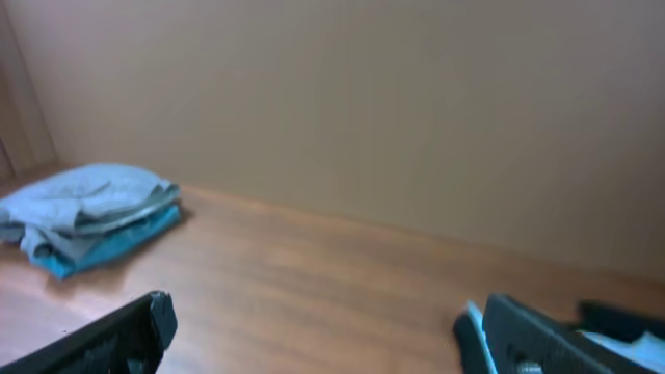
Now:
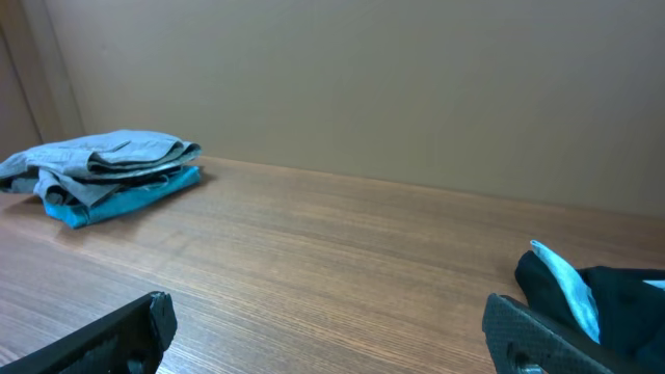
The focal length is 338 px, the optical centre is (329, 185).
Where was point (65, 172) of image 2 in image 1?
[52, 229]
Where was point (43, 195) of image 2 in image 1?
[30, 252]
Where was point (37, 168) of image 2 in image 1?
[24, 225]
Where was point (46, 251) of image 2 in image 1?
[36, 307]
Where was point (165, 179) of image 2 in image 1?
[146, 220]
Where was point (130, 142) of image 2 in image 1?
[110, 184]
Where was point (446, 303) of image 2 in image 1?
[395, 359]
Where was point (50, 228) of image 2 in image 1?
[37, 277]
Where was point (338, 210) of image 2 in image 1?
[308, 256]
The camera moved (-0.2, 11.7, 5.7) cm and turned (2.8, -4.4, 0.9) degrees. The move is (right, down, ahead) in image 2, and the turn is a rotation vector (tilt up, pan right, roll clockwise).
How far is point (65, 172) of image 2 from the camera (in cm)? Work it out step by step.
In image 1: (52, 229)
Lens distortion: small
Without the rotation = (52, 229) rotated by (-2.8, 4.4, -0.9) degrees = (92, 247)
Disparity in y = 247 - 172 = 75 px
Pixels from centre = 247 - 185 = 62 px
Depth = (focal length × move down - pixels from centre × move ahead) / disparity = (338 × 11.7 - 62 × 5.7) / 75 = (3954.6 - 353.4) / 75 = 3601.2 / 75 = 48.0 cm
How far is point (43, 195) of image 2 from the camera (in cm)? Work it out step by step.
In image 1: (30, 252)
Lens distortion: small
Without the rotation = (30, 252) rotated by (-2.8, 4.4, -0.9) degrees = (72, 269)
Disparity in y = 269 - 195 = 74 px
Pixels from centre = 269 - 185 = 84 px
Depth = (focal length × move down - pixels from centre × move ahead) / disparity = (338 × 11.7 - 84 × 5.7) / 74 = (3954.6 - 478.8) / 74 = 3475.8 / 74 = 47.0 cm
